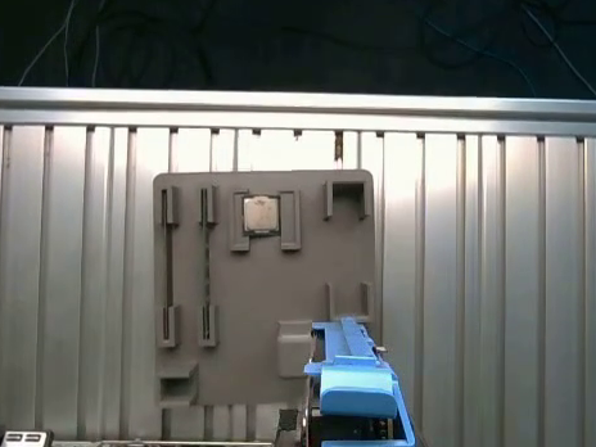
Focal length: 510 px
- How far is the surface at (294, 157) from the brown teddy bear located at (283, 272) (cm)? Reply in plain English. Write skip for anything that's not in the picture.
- skip
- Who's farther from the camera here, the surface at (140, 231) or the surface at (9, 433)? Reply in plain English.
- The surface at (140, 231) is the farther one.
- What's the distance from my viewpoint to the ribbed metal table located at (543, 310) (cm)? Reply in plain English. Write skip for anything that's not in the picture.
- Somewhere near 48.4cm.
